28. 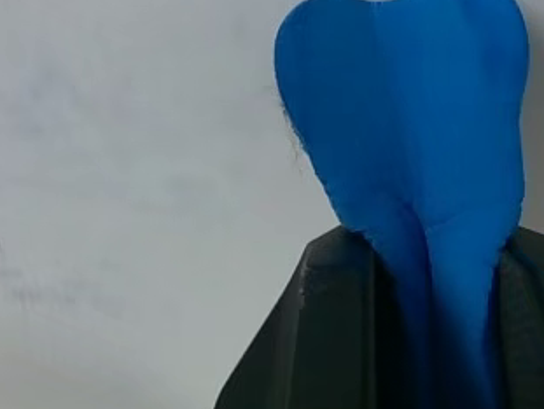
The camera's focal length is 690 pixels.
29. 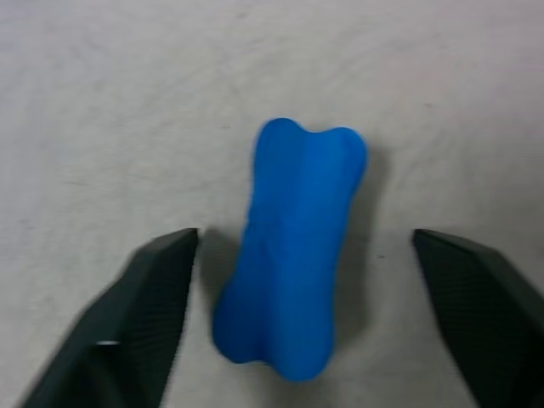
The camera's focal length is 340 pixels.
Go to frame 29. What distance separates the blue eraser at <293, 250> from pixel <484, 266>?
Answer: 4.3 cm
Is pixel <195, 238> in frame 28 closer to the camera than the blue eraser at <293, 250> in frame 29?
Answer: no
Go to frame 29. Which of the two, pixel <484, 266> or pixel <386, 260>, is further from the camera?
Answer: pixel <386, 260>
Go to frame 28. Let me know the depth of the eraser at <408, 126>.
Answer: 8.8 cm
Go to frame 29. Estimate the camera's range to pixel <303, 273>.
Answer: 8.6 cm
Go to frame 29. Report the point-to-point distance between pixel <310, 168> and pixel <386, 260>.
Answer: 3.7 cm
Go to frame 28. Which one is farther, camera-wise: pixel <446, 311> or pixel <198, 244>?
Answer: pixel <198, 244>
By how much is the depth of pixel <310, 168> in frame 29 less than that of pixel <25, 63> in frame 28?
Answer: 2.3 cm
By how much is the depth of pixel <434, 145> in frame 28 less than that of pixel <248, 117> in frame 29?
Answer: 3.2 cm
